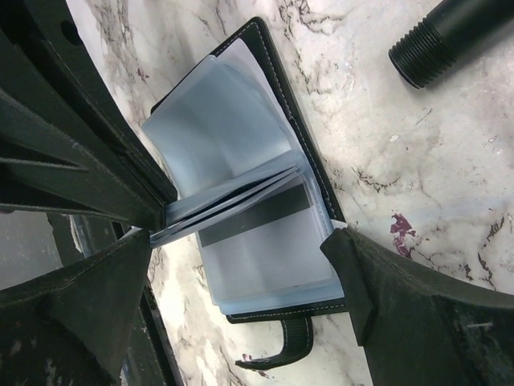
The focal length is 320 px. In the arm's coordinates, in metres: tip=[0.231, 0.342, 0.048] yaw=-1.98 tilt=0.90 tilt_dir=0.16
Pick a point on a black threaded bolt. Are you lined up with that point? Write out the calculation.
Black threaded bolt: at (455, 24)
Going straight down, the gripper lands at: (274, 225)
Error right in the image ≈ 0.080 m
Error up in the image ≈ 0.080 m
Image right, in the arm's axes = (cos(yaw), sin(yaw)) = (cos(-1.98), sin(-1.98)) = (-0.398, -0.917)
Image up, in the arm's axes = (-sin(yaw), cos(yaw)) = (0.917, -0.398)
Move = error right * image right + error up * image up = 0.080 * (-0.398, -0.917) + 0.080 * (0.917, -0.398) = (0.042, -0.105) m
New position = tip + move = (0.231, 0.342) + (0.042, -0.105) = (0.273, 0.237) m
Distance to move = sqrt(0.042^2 + (-0.105)^2) = 0.113 m
Lined up (within 0.02 m)? 0.113 >= 0.02, so no
